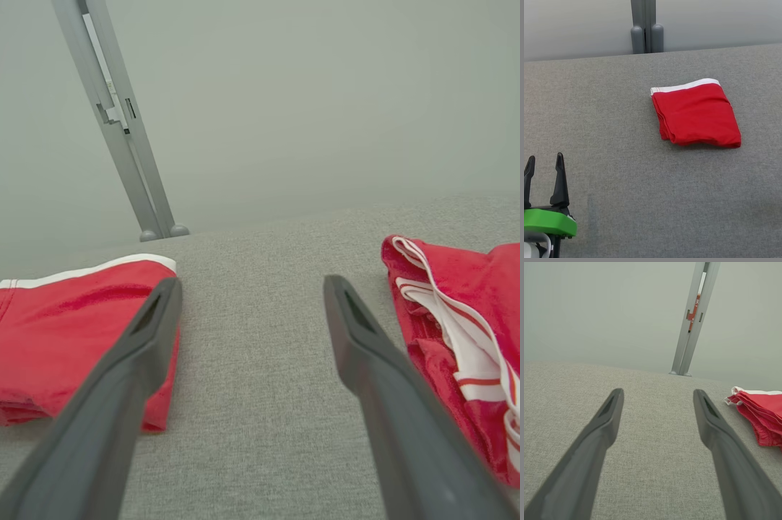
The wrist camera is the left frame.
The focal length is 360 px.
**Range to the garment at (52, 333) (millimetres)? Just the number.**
247

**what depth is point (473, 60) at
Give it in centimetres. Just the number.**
62.0

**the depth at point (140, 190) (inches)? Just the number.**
28.2

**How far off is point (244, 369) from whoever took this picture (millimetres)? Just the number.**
255

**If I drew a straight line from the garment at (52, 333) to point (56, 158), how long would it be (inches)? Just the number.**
21.7

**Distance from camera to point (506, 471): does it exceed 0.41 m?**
no

